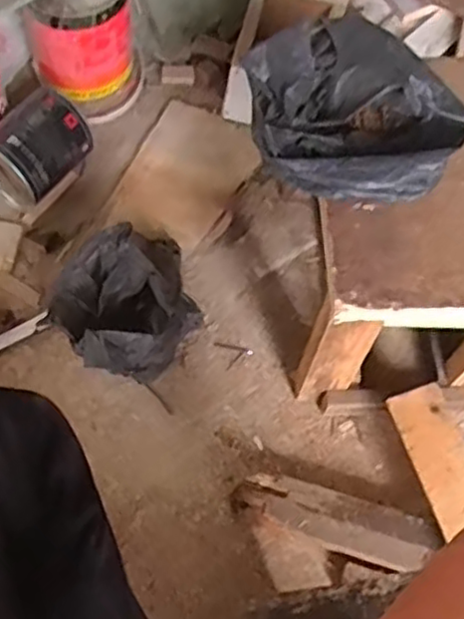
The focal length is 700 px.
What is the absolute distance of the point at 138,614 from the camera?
1.703ft

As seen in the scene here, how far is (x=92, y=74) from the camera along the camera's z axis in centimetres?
102.0

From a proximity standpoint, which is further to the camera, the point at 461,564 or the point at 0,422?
the point at 0,422

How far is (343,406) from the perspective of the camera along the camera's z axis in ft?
2.698

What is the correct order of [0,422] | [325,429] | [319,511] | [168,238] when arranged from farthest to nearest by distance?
[168,238]
[325,429]
[319,511]
[0,422]

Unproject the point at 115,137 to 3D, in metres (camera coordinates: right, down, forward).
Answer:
(-0.170, -0.247, 1.007)

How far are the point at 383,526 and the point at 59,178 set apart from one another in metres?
0.604

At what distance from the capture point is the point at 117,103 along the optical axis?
3.423ft

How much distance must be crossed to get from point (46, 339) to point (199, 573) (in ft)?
1.117

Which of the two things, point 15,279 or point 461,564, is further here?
point 15,279

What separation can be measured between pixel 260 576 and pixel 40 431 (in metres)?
0.347

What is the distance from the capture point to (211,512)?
2.482 feet

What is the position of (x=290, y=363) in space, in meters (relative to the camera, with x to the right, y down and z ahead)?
(0.069, 0.067, 0.862)

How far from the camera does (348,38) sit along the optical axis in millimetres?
720

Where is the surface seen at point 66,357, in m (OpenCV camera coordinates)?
(-0.207, 0.060, 0.846)

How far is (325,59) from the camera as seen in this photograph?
0.718 m

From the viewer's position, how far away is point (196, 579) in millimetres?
725

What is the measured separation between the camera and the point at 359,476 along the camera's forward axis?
801mm

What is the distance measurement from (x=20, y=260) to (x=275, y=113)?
38.9cm

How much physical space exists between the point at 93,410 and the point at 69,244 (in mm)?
240

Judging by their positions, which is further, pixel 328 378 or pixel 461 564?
pixel 328 378

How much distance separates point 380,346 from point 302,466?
187 mm

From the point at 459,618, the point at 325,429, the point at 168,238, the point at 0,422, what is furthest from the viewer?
the point at 168,238
